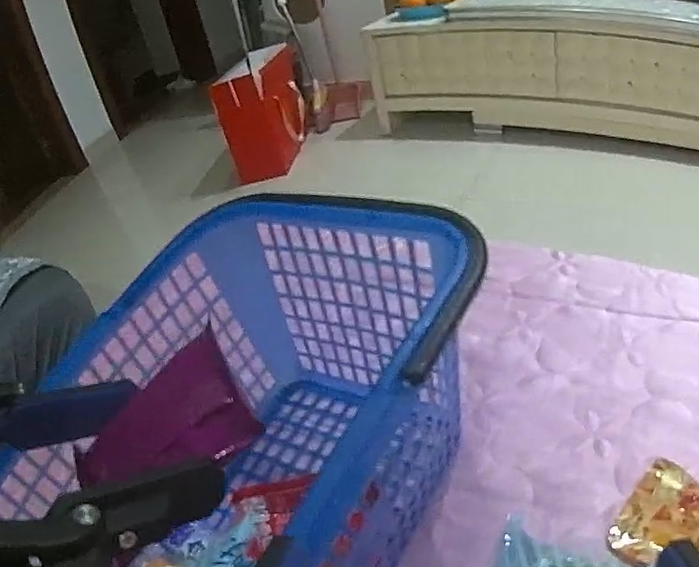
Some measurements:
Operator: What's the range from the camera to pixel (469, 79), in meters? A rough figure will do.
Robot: approximately 1.50 m
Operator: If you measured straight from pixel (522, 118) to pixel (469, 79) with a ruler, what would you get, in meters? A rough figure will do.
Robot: approximately 0.19 m
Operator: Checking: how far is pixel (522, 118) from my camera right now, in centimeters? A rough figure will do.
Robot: approximately 149 cm
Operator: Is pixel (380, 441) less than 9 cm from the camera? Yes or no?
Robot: no
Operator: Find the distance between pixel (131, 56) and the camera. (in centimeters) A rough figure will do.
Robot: approximately 369 cm
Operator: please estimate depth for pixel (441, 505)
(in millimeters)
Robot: approximately 264 mm
